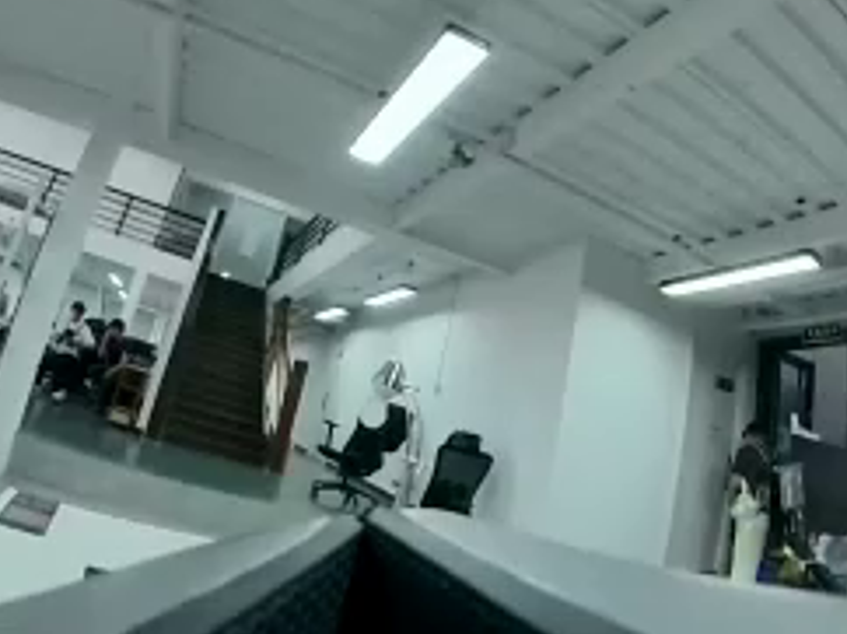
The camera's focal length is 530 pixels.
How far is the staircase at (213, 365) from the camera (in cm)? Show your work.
True size: about 98.4 cm
Edge pixels: (173, 354), (264, 379)
Size in pixels = sqrt((264 - 173)^2 + (379 - 354)^2) = 94 px
Depth = focal length * true size / size in pixels = 530 * 98.4 / 94 = 554.8 cm
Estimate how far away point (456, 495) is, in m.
3.99
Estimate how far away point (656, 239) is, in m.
4.06
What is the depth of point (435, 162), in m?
3.83
